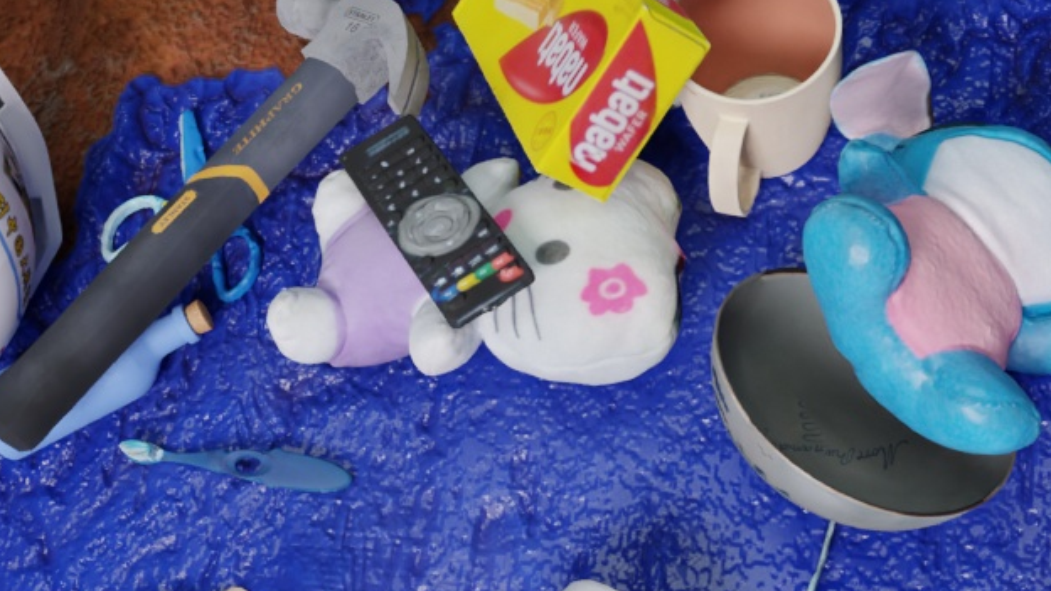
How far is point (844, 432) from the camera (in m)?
0.68
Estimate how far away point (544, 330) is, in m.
0.73
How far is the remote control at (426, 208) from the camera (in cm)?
74.4
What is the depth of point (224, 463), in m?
0.80
